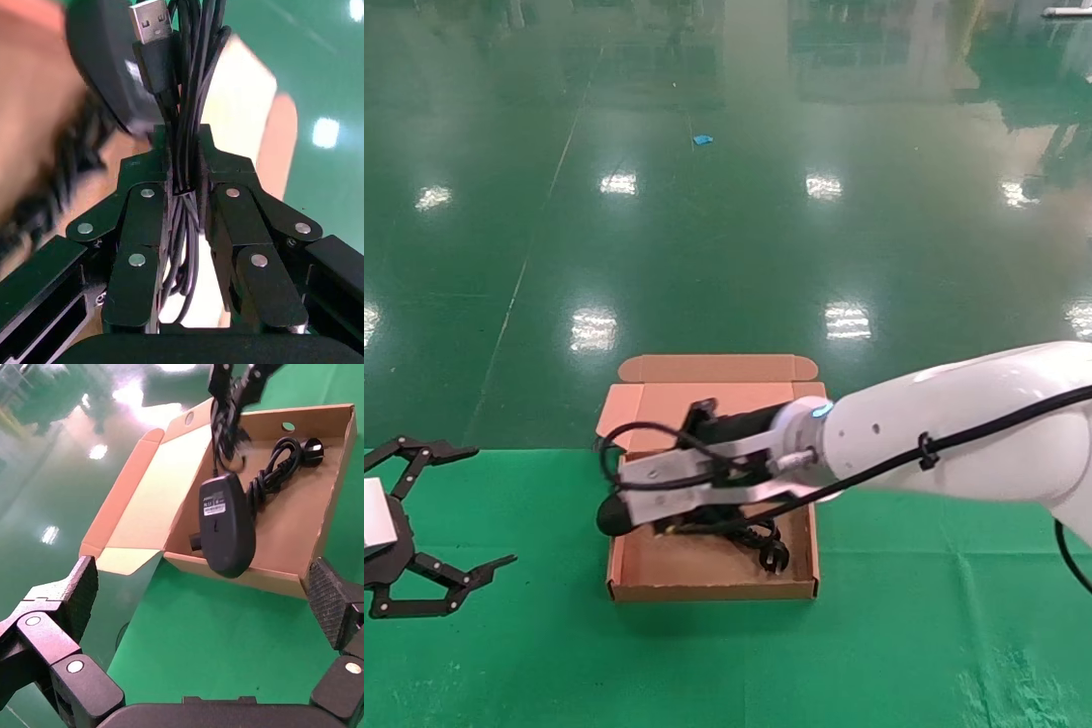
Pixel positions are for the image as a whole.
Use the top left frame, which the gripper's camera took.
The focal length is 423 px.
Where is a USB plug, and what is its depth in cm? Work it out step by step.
Position in the image: (158, 35)
Endpoints: (134, 24), (168, 16)
Span in pixels = √((168 − 134)² + (24 − 16)²) = 35 px
Actual span ≈ 1.1 cm
Depth = focal length × actual span ÷ span in pixels = 423 × 1.1 ÷ 35 = 13.3 cm
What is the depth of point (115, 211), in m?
0.108
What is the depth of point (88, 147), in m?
0.344
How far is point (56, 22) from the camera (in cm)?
30.8
